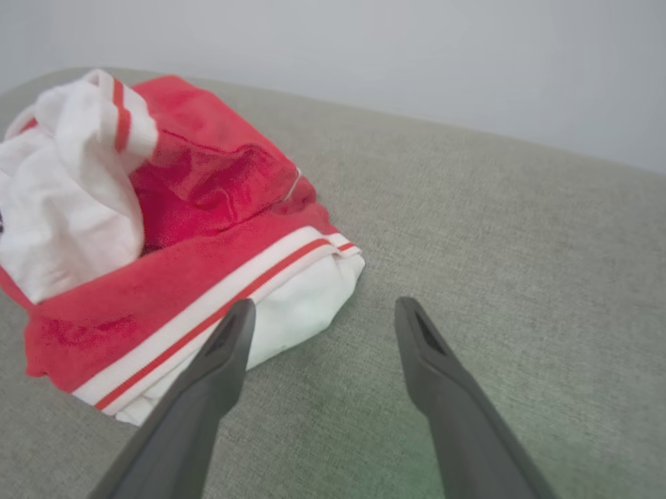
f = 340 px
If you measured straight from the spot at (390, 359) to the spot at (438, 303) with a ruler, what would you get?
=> 38 millimeters
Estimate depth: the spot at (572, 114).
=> 357 millimeters
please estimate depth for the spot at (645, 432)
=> 138 millimeters
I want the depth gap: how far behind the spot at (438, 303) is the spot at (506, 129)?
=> 217 millimeters
